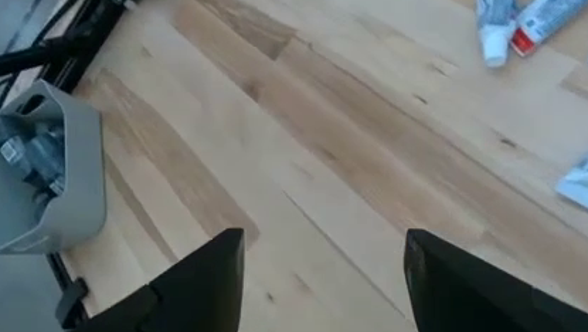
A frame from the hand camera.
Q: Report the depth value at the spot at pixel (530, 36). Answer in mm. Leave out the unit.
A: 343
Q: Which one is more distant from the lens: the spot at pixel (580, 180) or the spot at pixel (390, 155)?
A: spot at pixel (390, 155)
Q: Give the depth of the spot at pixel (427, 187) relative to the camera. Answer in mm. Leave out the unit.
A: 364
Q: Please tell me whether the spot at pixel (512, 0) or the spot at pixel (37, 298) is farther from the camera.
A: spot at pixel (37, 298)
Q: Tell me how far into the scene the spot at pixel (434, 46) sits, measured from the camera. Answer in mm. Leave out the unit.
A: 390
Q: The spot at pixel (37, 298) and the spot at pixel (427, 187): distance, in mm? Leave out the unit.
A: 2213
